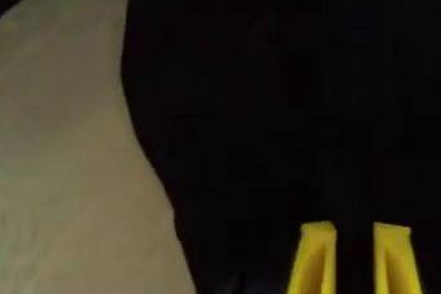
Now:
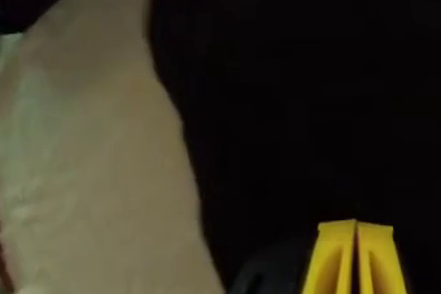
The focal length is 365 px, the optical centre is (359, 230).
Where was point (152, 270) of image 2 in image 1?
out of view
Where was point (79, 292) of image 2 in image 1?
out of view
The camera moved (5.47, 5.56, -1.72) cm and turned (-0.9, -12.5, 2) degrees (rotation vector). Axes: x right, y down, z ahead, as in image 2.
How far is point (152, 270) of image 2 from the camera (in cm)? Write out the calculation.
In image 1: out of view, so can't triangulate
Depth by eye ≈ 19.8 cm
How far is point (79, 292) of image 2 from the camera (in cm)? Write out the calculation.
In image 1: out of view, so can't triangulate
Depth by eye ≈ 20.1 cm
